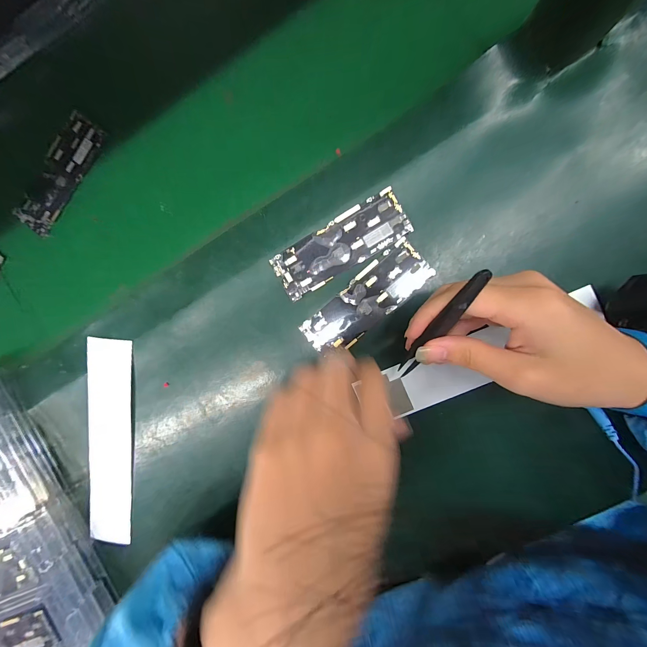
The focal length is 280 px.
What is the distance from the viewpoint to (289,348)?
0.260 meters

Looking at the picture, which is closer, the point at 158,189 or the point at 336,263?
the point at 336,263

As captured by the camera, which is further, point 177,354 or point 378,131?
point 177,354

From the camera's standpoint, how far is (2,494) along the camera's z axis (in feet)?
0.881

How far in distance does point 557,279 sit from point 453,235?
98mm

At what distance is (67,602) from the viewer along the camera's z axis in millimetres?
267

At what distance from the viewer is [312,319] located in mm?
258

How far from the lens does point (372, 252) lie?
0.249 meters

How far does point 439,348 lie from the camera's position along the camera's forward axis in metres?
0.192

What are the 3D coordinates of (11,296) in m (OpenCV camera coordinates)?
(-0.330, -0.028, 0.296)

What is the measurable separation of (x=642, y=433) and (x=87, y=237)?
53.5cm

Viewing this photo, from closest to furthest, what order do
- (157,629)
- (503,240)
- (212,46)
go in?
(157,629) → (503,240) → (212,46)

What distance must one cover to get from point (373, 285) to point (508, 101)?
0.603ft

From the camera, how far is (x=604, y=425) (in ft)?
0.667

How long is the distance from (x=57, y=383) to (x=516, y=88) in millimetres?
532

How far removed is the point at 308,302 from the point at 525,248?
0.194 meters

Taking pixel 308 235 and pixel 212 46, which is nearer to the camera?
pixel 308 235

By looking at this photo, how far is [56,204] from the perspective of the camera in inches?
11.09

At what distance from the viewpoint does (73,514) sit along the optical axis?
0.292 meters

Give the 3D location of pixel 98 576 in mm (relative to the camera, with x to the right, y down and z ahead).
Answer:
(-231, 259, 286)

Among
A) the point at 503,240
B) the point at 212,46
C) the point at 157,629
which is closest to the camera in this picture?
the point at 157,629

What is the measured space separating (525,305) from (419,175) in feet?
0.487

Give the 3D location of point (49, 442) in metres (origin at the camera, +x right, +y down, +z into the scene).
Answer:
(-0.291, 0.127, 0.297)
